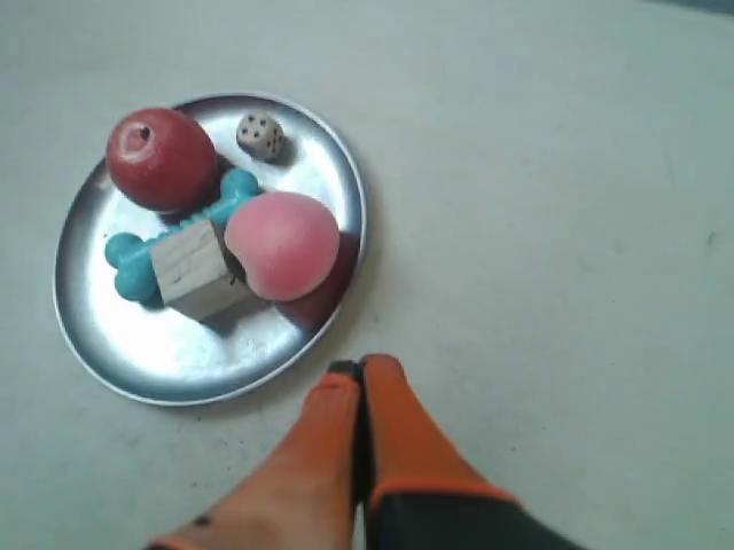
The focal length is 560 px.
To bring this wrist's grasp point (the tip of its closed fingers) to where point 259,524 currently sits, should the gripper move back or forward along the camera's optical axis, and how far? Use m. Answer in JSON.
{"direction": "back", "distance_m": 0.058}

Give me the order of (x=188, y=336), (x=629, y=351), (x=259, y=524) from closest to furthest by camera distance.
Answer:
(x=259, y=524) → (x=629, y=351) → (x=188, y=336)

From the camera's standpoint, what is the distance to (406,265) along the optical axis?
42.8 centimetres

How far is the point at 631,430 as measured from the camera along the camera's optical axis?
359mm

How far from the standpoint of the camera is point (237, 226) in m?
0.386

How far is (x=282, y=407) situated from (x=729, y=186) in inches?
13.85

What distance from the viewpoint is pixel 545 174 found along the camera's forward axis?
42.9 centimetres

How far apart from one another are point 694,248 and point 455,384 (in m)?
0.188

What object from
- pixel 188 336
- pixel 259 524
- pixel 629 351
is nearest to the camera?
pixel 259 524

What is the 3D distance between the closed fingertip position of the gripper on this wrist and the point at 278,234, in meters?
0.269

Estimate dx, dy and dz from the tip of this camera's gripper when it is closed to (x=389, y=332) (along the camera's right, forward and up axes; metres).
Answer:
(0.018, 0.292, -0.028)

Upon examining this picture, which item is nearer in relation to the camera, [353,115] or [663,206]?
[663,206]

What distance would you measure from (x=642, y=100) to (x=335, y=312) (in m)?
0.282

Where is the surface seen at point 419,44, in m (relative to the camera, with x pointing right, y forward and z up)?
(0.046, 0.491, 0.179)

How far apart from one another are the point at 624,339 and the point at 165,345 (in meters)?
0.333

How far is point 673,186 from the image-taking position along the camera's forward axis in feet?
1.334

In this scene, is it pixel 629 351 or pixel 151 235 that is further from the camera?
pixel 151 235

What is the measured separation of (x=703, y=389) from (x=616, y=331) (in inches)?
2.35

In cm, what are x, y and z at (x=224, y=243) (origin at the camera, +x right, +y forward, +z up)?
(-10.4, 41.8, 0.6)

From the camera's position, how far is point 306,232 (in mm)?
387

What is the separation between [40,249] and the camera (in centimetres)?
50.1

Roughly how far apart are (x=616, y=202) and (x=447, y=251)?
0.411ft

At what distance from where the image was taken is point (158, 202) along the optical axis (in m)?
0.439

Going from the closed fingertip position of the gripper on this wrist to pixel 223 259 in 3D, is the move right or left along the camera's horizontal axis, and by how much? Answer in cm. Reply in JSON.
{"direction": "left", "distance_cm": 10.1}

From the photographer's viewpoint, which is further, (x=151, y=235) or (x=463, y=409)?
(x=151, y=235)

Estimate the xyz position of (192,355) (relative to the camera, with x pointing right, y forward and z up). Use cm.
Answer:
(-13.3, 43.4, -8.0)

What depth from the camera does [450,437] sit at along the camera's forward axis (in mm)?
379
